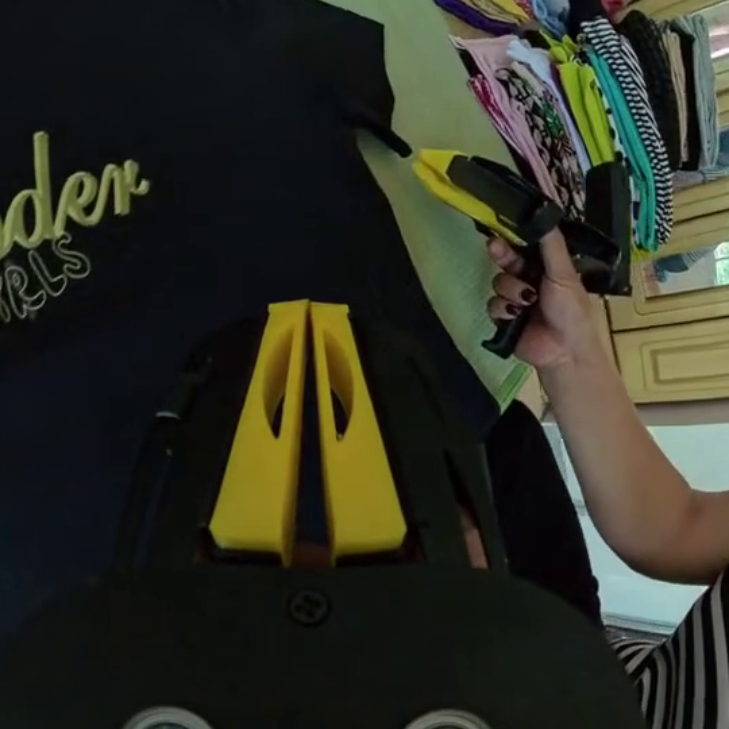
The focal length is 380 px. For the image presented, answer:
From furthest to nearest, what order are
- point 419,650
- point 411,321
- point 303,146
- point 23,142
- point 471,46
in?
point 471,46, point 411,321, point 303,146, point 23,142, point 419,650

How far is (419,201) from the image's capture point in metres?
0.414

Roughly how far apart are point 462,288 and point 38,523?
474mm

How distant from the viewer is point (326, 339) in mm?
107

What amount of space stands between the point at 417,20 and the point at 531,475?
729 mm

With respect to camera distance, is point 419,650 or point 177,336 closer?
point 419,650

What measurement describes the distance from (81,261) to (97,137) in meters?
0.096

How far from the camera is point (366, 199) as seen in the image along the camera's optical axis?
348mm

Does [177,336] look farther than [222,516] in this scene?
Yes

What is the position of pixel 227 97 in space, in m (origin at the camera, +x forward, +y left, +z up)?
(0.257, 0.111, 0.225)

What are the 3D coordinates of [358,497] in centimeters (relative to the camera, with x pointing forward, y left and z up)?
(7.2, 0.1, -2.6)

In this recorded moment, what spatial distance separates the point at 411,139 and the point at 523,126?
32.1 centimetres

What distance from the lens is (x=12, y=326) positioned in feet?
0.538

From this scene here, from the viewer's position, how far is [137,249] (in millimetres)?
218

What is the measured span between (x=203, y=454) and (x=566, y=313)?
0.975 ft

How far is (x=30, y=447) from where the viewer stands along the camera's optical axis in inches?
6.74

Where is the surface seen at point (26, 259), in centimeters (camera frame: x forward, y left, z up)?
(16.7, 20.7, 6.0)

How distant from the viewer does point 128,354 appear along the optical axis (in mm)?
216

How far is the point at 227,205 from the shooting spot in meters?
0.262

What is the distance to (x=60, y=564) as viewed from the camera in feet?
0.580

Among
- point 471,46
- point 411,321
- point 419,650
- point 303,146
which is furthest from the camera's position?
point 471,46

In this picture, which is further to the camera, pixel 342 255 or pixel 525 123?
pixel 525 123

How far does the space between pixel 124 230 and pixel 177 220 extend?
0.040 m
